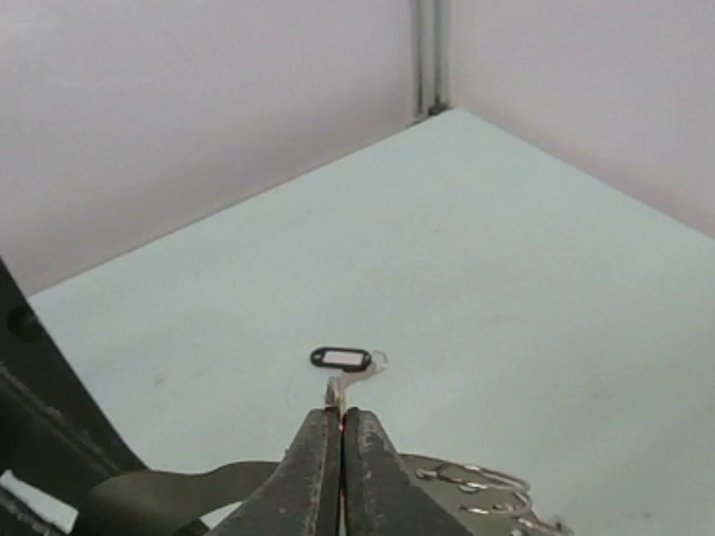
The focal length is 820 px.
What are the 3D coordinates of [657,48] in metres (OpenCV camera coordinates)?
(0.253, -0.184, 0.709)

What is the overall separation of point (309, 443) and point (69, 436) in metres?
0.09

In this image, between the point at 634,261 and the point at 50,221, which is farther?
the point at 50,221

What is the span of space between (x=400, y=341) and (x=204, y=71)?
1.128ft

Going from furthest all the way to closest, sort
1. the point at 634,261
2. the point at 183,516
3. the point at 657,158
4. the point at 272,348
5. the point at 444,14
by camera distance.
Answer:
the point at 444,14
the point at 657,158
the point at 634,261
the point at 272,348
the point at 183,516

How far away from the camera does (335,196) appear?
0.81 m

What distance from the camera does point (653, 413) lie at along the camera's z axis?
57.4cm

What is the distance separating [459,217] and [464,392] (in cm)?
22.1

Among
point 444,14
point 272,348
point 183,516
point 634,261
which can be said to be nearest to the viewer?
point 183,516

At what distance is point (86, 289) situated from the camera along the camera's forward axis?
725 mm

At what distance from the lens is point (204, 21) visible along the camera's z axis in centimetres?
77.8

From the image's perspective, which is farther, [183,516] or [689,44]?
[689,44]

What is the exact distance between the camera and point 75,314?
0.70m

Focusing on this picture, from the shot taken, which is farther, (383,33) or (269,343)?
(383,33)

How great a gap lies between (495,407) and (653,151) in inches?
12.44

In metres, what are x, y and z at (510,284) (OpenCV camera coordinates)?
(0.129, 0.015, 0.696)

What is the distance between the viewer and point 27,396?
186 mm

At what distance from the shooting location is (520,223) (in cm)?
75.9

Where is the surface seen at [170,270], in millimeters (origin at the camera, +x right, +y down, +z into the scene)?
(-169, 4, 737)

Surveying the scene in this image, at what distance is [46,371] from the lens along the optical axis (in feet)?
0.63

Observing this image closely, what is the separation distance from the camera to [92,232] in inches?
31.88

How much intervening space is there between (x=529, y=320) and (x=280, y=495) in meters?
0.58

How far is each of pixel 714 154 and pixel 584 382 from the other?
248 mm
